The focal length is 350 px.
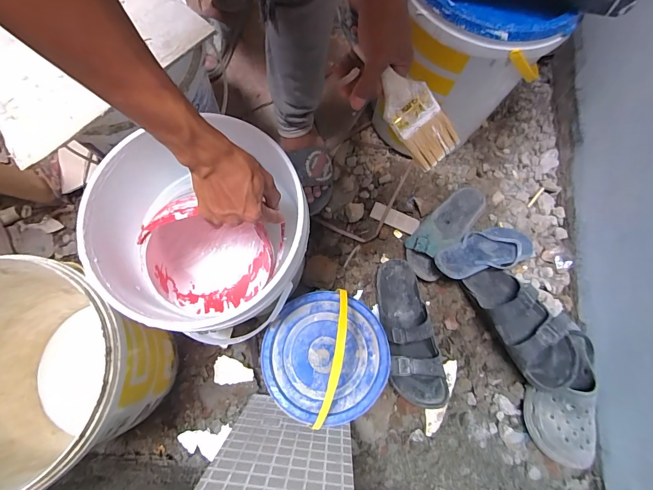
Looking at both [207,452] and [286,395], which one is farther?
[207,452]

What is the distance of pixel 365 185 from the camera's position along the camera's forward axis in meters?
0.854

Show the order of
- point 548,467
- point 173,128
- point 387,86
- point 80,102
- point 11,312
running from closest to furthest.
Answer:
point 173,128 < point 387,86 < point 80,102 < point 11,312 < point 548,467

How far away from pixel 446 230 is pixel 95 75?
0.704m

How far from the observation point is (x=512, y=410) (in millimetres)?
696

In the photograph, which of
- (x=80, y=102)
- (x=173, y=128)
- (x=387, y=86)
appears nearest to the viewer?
(x=173, y=128)

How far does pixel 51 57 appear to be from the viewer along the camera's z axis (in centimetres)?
27.6

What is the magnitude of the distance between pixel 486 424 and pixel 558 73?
0.848m

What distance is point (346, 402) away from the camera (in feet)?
1.799

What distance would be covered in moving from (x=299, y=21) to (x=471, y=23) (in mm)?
254

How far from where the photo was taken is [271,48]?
635 millimetres

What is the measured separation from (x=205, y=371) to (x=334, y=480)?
416mm

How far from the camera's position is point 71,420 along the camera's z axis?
2.282 ft

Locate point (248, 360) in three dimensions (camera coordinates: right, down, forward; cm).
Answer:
(-16.8, 24.9, 76.0)

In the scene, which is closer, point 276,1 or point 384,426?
point 276,1

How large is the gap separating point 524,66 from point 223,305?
0.609 metres

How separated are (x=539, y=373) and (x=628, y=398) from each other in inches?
5.66

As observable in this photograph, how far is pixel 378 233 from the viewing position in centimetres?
82.6

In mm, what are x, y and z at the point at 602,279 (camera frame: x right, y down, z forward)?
(528, 67, 677)

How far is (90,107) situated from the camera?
1.554 ft

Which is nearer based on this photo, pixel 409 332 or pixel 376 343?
pixel 376 343

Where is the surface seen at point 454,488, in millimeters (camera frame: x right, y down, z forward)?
(239, 453, 660)

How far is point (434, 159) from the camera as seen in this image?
1.438 feet
